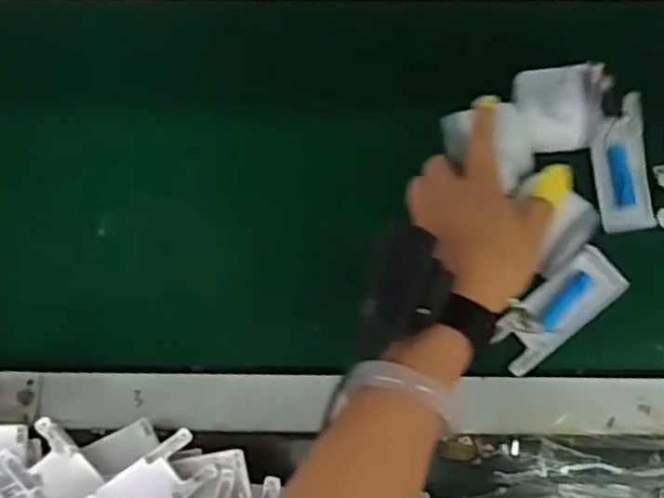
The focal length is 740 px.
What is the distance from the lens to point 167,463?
19.46 inches

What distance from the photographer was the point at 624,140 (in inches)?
20.99

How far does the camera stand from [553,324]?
1.660 ft

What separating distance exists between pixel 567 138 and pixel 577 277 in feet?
0.320

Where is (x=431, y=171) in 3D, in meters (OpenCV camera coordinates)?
(0.071, -0.052, 0.508)

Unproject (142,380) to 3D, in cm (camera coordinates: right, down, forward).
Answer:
(-12.9, 9.5, 55.2)

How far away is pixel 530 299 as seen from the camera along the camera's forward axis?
0.513 metres

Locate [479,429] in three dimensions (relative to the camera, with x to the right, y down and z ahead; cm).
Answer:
(10.5, 12.7, 50.2)

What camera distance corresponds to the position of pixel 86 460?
0.504 metres

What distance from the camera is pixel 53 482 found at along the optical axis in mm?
505

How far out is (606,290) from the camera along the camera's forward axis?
0.506 metres

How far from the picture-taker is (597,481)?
483 millimetres

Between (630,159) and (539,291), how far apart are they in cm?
12.3

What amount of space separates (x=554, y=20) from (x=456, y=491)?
0.536 m

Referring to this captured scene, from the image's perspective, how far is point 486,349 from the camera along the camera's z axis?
0.510 m
